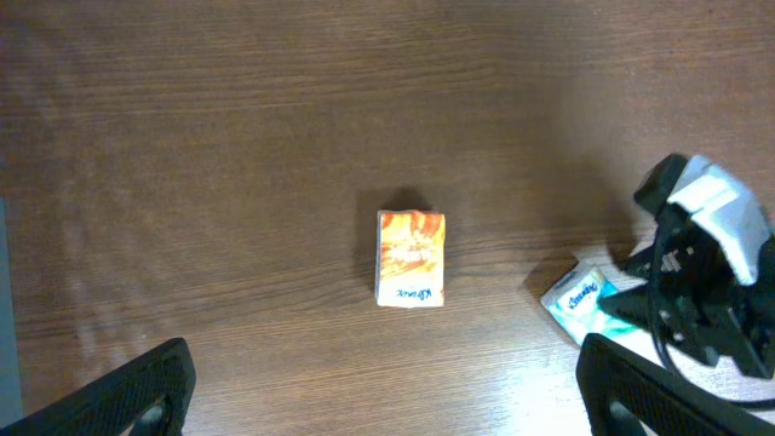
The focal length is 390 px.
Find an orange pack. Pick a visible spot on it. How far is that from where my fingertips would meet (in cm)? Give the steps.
Where the fingertips would meet: pixel (385, 358), depth ≈ 9.5 cm
Orange pack: pixel (413, 230), depth ≈ 30.7 cm
Ahead = object depth - fingertip depth = 30.7 - 9.5 = 21.2 cm
Right of the fingertips ≈ 2.0 cm
Down from the fingertips ≈ -2.5 cm
Distance = sqrt(ahead^2 + right^2 + down^2) = sqrt(21.2^2 + 2.0^2 + (-2.5)^2) = 21.4 cm
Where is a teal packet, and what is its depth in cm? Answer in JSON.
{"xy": [569, 300], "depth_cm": 33.1}
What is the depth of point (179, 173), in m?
0.318
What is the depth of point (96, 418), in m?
0.065
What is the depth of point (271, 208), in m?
0.326
